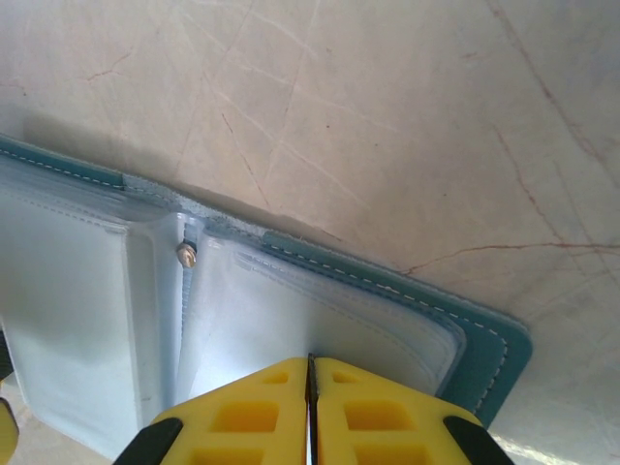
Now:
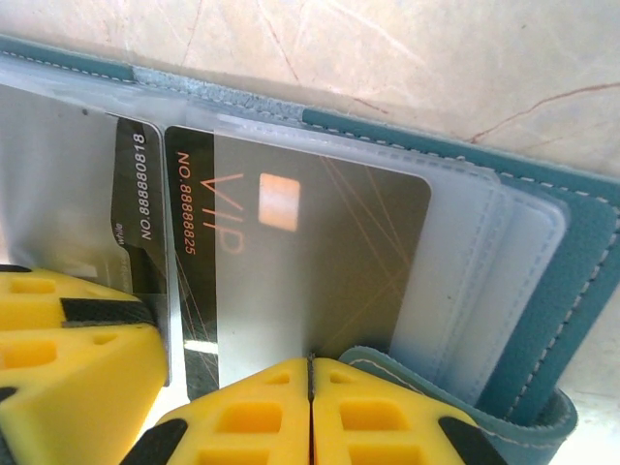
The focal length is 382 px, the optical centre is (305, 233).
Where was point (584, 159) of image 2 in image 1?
[496, 297]
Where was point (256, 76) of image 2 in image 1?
[234, 196]
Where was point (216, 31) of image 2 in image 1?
[201, 157]
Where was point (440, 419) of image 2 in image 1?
on the gripper
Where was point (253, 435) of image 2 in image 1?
on the gripper
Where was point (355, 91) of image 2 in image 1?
[315, 220]
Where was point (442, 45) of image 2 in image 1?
[383, 197]
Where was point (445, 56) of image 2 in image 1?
[385, 206]
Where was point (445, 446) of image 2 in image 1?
on the gripper
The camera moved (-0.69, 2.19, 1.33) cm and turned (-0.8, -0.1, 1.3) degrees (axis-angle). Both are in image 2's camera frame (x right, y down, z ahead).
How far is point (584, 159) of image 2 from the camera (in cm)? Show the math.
Same point in image 1: (496, 297)
Lens distortion: small
Corrected for the turn = (496, 297) rotated by (0.8, 0.1, -1.3) degrees = (498, 287)
Disparity in y = 287 - 159 = 128 px
Pixels from centre = 287 - 233 = 54 px
Depth = (focal length · move down - pixels from centre · move ahead) / disparity = (382 · 2.19 - 54 · 1.33) / 128 = (836.58 - 71.82) / 128 = 764.76 / 128 = 6.0 cm
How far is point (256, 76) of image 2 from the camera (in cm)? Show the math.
Same point in image 1: (234, 196)
Lens distortion: small
Corrected for the turn = (234, 196) rotated by (0.8, 0.1, -1.3) degrees = (234, 192)
Disparity in y = 192 - 76 = 116 px
Pixels from centre = 192 - 233 = -41 px
Depth = (focal length · move down - pixels from centre · move ahead) / disparity = (382 · 2.19 - (-41) · 1.33) / 116 = (836.58 - (-54.53)) / 116 = 891.11 / 116 = 7.7 cm
